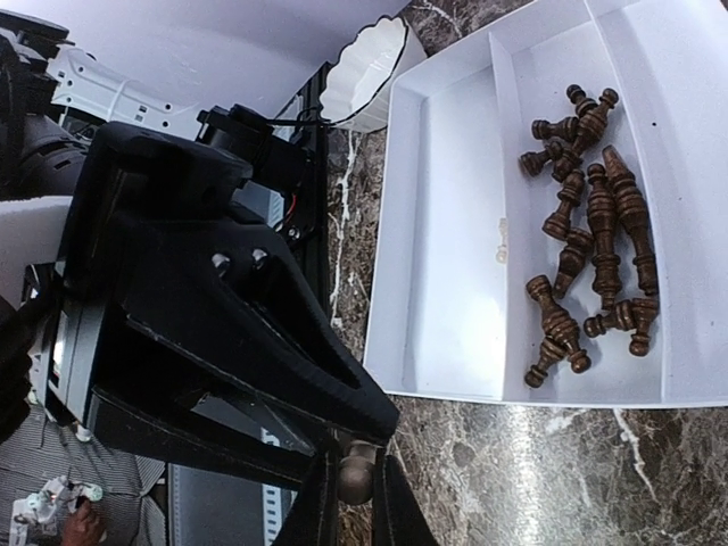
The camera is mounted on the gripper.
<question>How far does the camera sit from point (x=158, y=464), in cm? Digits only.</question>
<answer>78.3</answer>
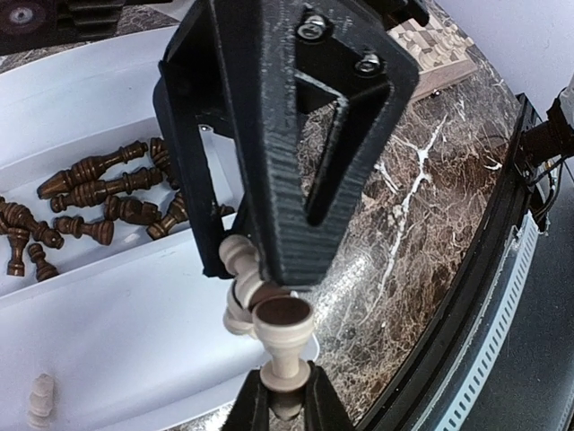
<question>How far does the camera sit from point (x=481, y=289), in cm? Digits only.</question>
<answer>28.9</answer>
